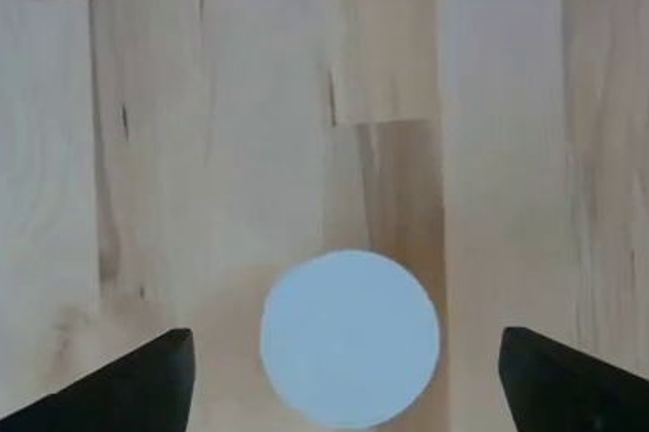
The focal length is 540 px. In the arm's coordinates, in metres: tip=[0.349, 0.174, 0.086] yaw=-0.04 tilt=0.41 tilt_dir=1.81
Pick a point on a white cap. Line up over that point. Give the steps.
White cap: at (350, 339)
Where the gripper would land: (357, 340)
Gap right in the image ≈ -0.002 m
Gap up in the image ≈ 0.001 m
Image right, in the arm's axes = (cos(yaw), sin(yaw)) = (cos(-0.04), sin(-0.04)) = (0.999, -0.040)
Image up, in the arm's axes = (-sin(yaw), cos(yaw)) = (0.040, 0.999)
Move = gap right × image right + gap up × image up = -0.002 × (0.999, -0.040) + 0.001 × (0.040, 0.999) = (-0.002, 0.001) m
New position = tip + move = (0.349, 0.174) + (-0.002, 0.001) = (0.347, 0.175) m
Length of the move = √((-0.002)² + 0.001²) = 0.002 m
Lined up already (within 0.02 m)? 0.002 < 0.02, so yes
